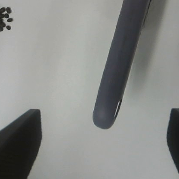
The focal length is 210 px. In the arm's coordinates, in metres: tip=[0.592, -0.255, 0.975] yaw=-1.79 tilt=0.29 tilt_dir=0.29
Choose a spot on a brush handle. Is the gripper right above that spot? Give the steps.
Brush handle: pixel (124, 54)
Spot straight below the gripper: (116, 86)
Offset right in the picture ≈ 0.007 m
Offset up in the picture ≈ 0.033 m
Picture right, in the arm's axes = (cos(yaw), sin(yaw)) = (cos(-1.79), sin(-1.79)) = (-0.217, -0.976)
Picture up, in the arm's axes = (-sin(yaw), cos(yaw)) = (0.976, -0.217)
Move = offset right × picture right + offset up × picture up = 0.007 × (-0.217, -0.976) + 0.033 × (0.976, -0.217) = (0.031, -0.014) m
New position = tip + move = (0.592, -0.255) + (0.031, -0.014) = (0.623, -0.269) m
Length of the move = √(0.031² + (-0.014)²) = 0.034 m
Lined up (within 0.02 m)? 0.034 ≥ 0.02, so no
